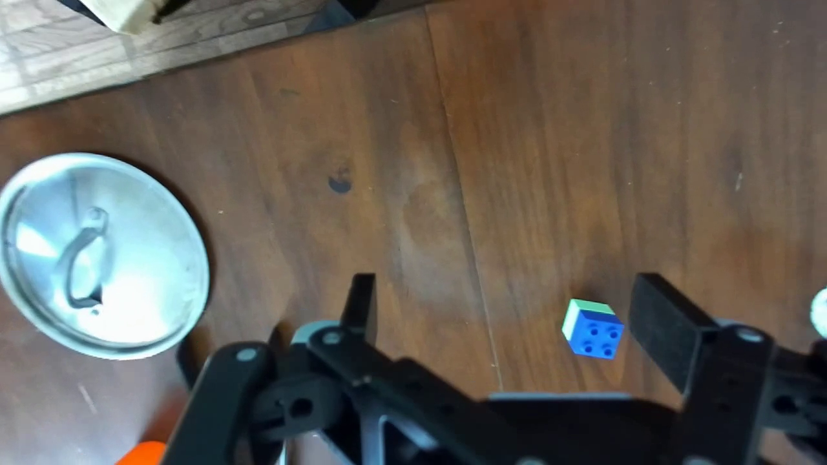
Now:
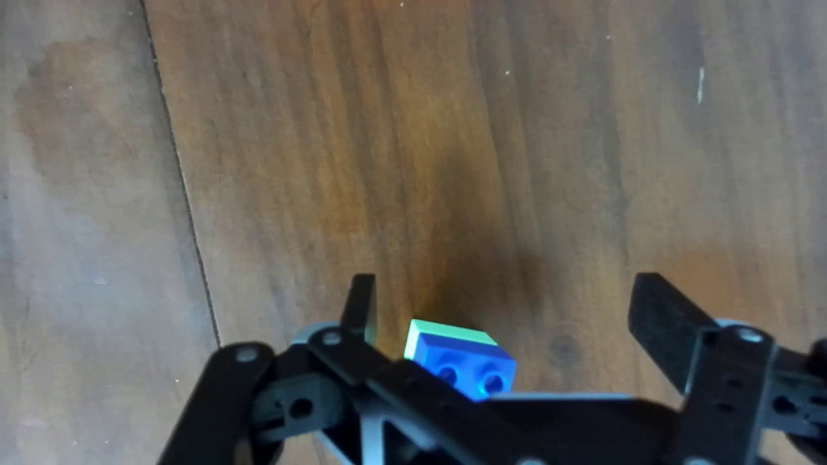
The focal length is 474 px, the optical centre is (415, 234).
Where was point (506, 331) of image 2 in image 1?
[617, 305]
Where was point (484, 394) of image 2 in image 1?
[610, 339]
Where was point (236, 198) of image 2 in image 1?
[494, 247]
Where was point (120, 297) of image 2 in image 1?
[444, 289]
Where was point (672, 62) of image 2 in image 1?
[720, 174]
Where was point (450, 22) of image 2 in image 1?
[600, 162]
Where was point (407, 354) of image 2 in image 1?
[570, 315]
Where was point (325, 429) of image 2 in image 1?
on the gripper
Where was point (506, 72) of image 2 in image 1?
[627, 185]
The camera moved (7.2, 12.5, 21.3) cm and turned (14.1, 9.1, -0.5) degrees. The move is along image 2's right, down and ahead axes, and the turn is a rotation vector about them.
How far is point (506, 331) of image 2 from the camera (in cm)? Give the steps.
Same point in image 1: (617, 305)
Lens distortion: small
Without the rotation = (617, 305) rotated by (-14.1, -9.1, 0.5) degrees = (542, 426)
Parallax in y = 426 - 331 = 95 px
Pixels from centre = 426 - 234 = 192 px
Depth = (focal length * move down - pixels from centre * move ahead) / parallax = (474 * 12.5 - 192 * 21.3) / 95 = (5925 - 4089.6) / 95 = 1835.4 / 95 = 19.3 cm
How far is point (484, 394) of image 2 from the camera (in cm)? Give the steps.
Same point in image 1: (610, 339)
Lens distortion: small
Without the rotation = (610, 339) rotated by (-14.1, -9.1, 0.5) degrees = (538, 463)
Parallax in y = 463 - 394 = 69 px
Pixels from centre = 463 - 234 = 229 px
Depth = (focal length * move down - pixels from centre * move ahead) / parallax = (474 * 12.5 - 229 * 21.3) / 69 = (5925 - 4877.7) / 69 = 1047.3 / 69 = 15.2 cm
